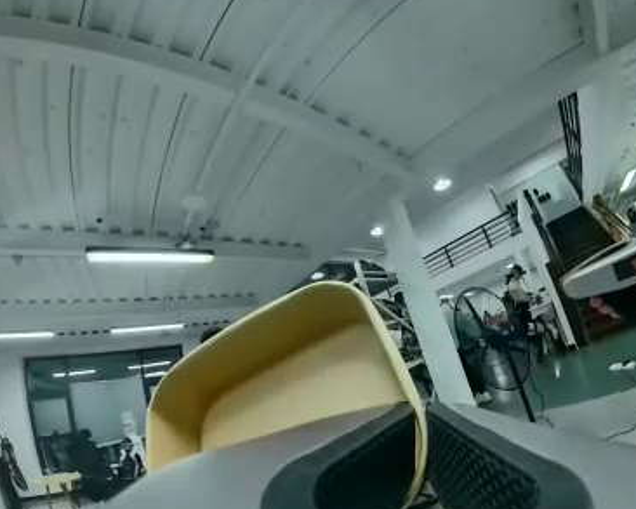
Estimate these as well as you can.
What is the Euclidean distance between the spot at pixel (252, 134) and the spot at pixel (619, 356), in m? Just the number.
3.929
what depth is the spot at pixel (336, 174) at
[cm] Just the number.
269.9
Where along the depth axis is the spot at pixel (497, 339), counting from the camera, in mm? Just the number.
1461
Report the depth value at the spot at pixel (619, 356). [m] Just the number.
1.303
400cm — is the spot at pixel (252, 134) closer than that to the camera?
Yes.
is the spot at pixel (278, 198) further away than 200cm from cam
Yes.
